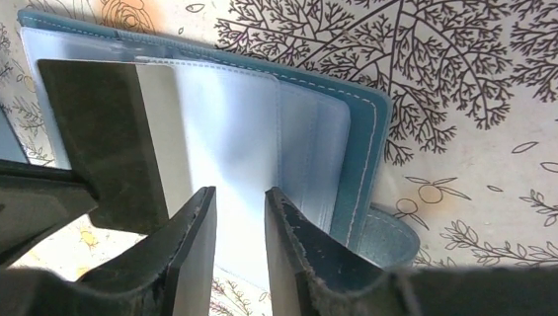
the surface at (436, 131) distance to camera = 12.0 centimeters
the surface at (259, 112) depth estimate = 13.5 centimeters
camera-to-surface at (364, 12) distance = 11.2 centimeters
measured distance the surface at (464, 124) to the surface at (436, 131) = 0.7 centimeters
